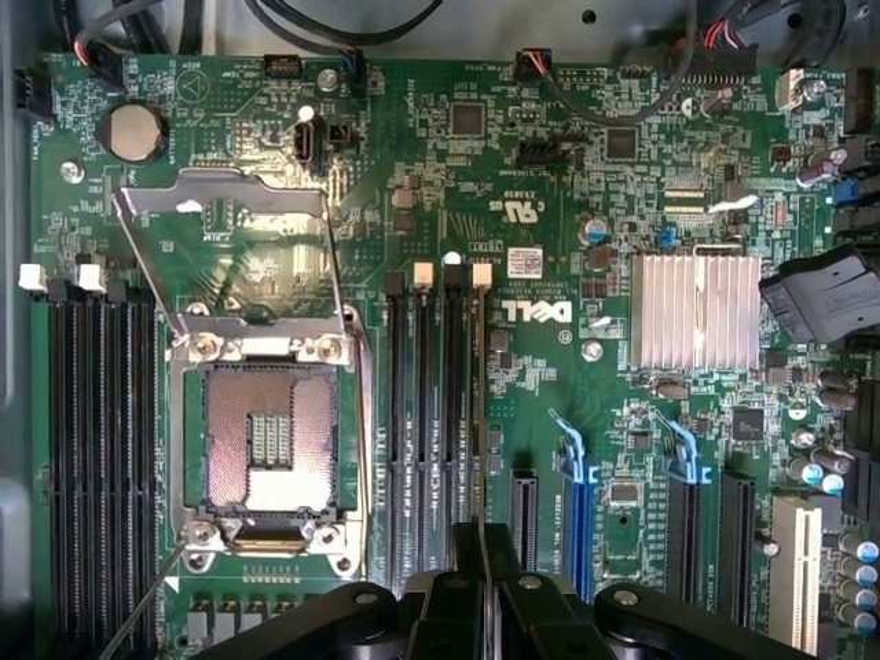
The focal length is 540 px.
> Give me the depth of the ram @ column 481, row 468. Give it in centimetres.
20.2 cm
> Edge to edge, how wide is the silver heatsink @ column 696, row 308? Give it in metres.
0.045 m
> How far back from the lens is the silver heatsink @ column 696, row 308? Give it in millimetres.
197 mm
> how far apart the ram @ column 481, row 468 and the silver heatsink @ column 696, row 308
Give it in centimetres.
9.8 cm
